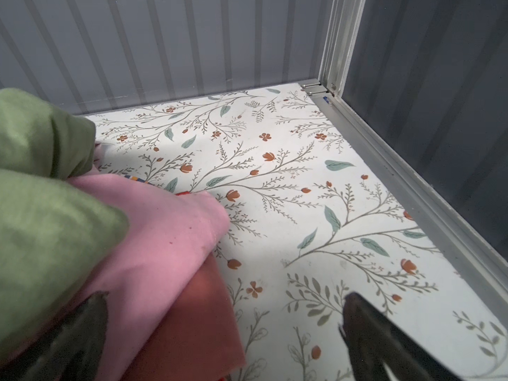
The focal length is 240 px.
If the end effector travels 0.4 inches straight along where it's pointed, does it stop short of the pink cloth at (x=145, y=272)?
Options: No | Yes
Yes
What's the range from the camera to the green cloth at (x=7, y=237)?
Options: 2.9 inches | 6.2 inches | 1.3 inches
2.9 inches
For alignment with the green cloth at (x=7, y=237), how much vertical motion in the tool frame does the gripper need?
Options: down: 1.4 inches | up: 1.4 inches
up: 1.4 inches
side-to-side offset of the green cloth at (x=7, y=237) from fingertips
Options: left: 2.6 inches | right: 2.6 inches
left: 2.6 inches
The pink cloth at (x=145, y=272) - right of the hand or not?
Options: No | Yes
No
